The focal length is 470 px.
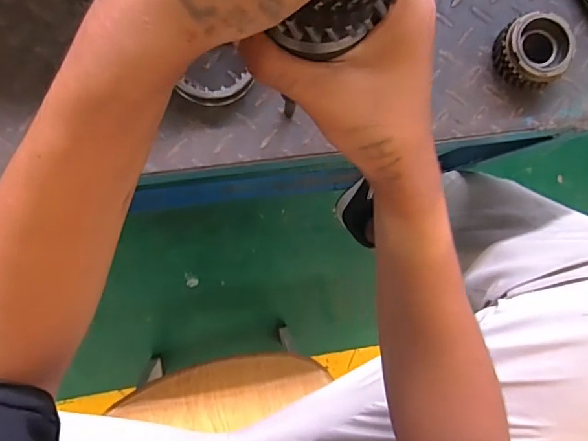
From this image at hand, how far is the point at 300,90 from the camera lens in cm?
23.6

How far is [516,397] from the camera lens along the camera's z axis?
17.37 inches

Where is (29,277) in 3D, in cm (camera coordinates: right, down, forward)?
(-13.3, 2.9, 23.8)

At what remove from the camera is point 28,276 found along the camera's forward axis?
0.238 meters

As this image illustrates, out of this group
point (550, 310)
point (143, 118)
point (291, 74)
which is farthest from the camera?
point (550, 310)

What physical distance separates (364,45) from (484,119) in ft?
0.833

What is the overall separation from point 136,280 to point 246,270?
0.249 metres

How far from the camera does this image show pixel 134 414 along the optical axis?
0.649 m

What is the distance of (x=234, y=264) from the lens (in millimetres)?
1128

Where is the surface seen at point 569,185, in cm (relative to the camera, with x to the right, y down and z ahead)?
(75.1, -9.6, 128.4)

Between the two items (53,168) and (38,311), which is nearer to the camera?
(53,168)

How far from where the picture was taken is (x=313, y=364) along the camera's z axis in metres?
0.689

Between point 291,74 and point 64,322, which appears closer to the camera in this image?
point 291,74

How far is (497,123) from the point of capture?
446 millimetres

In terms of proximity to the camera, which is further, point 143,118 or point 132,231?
point 132,231

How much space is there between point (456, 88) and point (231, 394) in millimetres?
491

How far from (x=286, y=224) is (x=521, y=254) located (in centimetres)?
68.9

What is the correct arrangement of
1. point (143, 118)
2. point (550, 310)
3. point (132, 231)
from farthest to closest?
point (132, 231)
point (550, 310)
point (143, 118)

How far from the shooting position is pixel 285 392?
0.671 m

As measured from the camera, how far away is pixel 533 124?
0.447m

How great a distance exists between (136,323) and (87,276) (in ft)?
2.833

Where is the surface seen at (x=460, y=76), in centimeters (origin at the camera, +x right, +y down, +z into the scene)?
(15.8, -13.6, 44.4)

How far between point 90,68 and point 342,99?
0.122 meters
